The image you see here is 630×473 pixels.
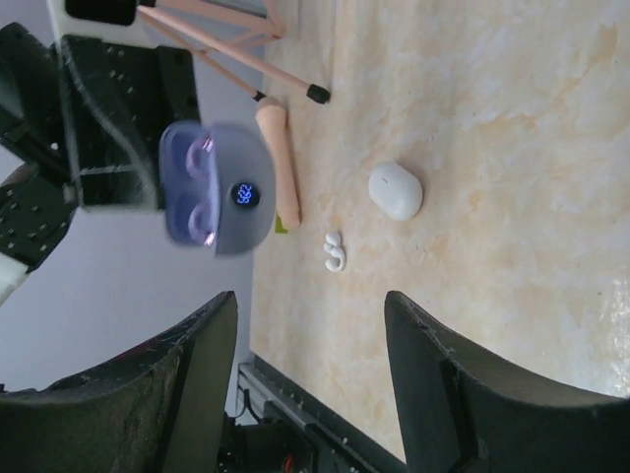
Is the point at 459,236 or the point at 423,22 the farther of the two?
the point at 423,22

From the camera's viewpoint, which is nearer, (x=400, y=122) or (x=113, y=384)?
(x=113, y=384)

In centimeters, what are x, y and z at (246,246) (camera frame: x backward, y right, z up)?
(-20.8, -3.3, -0.5)

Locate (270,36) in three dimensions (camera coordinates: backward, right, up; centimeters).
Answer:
(-76.4, -8.0, 35.7)

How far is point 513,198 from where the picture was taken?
263 millimetres

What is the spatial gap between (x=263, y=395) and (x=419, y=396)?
0.652 meters

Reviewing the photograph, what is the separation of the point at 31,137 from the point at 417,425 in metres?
0.346

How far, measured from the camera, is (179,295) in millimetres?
828

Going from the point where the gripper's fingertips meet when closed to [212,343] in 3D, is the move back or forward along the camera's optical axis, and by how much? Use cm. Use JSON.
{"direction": "back", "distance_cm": 3.9}

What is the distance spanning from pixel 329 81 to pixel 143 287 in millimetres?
519

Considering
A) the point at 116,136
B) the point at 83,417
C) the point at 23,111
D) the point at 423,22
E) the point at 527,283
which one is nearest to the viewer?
the point at 83,417

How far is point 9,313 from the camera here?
72.2 centimetres

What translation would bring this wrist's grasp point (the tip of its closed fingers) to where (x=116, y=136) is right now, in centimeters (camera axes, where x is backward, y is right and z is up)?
(-8.0, -10.5, 7.5)

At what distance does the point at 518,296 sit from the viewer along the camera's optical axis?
0.255 metres

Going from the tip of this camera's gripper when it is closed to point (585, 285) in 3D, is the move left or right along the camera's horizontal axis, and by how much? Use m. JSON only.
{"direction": "right", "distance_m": 0.142}

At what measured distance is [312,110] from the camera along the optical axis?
0.593m

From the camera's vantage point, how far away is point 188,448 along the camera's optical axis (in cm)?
9.2

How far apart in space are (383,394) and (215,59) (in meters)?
0.757

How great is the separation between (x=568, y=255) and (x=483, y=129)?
0.108 meters

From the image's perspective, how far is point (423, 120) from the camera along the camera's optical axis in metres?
0.355

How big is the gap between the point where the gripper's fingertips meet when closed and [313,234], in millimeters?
410

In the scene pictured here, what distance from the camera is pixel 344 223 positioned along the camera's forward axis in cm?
47.9

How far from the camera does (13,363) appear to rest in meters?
0.721

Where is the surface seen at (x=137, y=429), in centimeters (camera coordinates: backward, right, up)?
(-6.6, -2.8, -3.0)

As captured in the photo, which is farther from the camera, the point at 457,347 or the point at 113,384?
the point at 457,347

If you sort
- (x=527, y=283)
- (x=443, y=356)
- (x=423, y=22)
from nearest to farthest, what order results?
(x=443, y=356)
(x=527, y=283)
(x=423, y=22)
